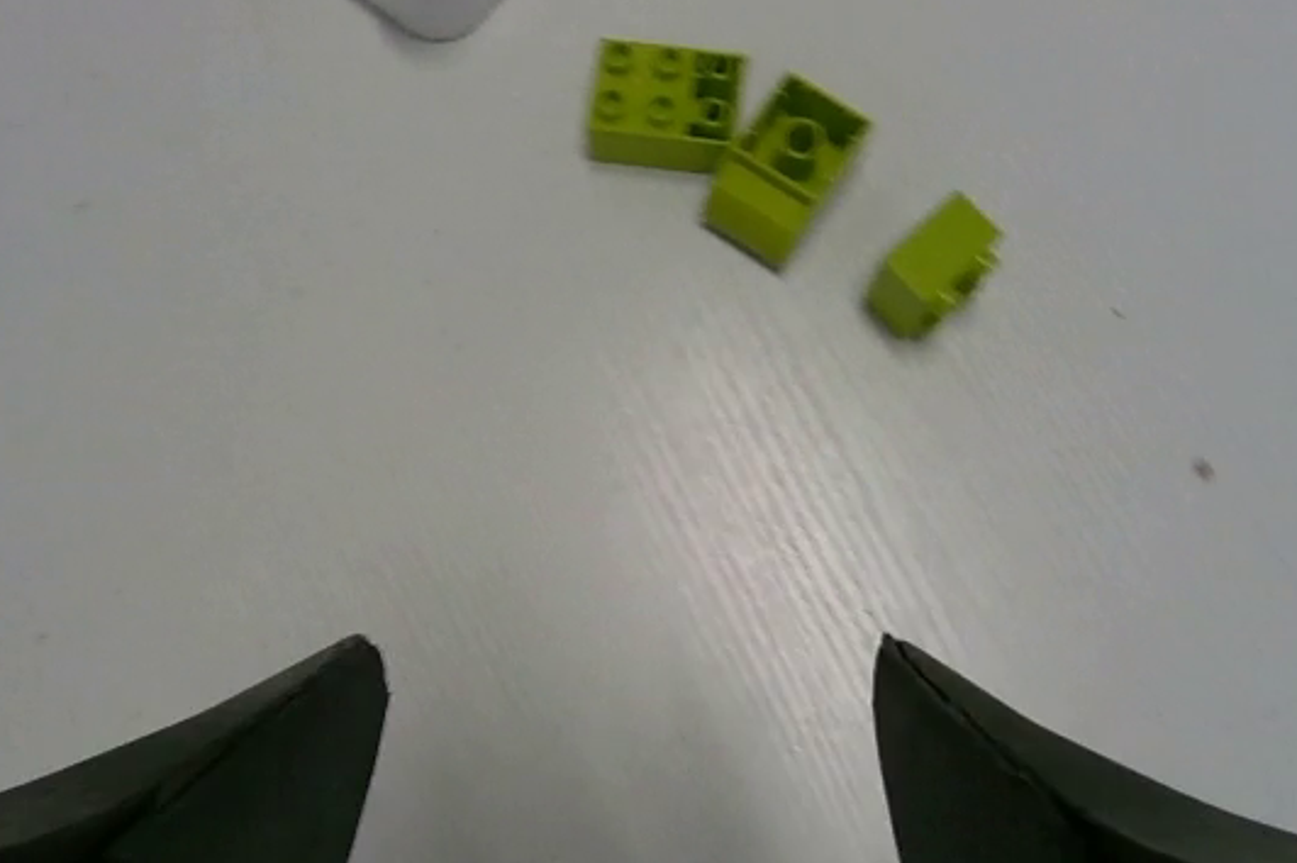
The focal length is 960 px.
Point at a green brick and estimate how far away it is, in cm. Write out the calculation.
Position in the image: (664, 101)
Opposite edges: (593, 98), (738, 115)
Size in the image = √((738 - 593)² + (115 - 98)²) = 146 px
Actual size ≈ 4.6 cm
Distance from the camera = focal length · actual size / size in the image = 960 · 4.6 / 146 = 30.2 cm
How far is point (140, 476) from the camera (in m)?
0.30
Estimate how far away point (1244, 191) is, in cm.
30.7
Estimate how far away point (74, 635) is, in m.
0.30
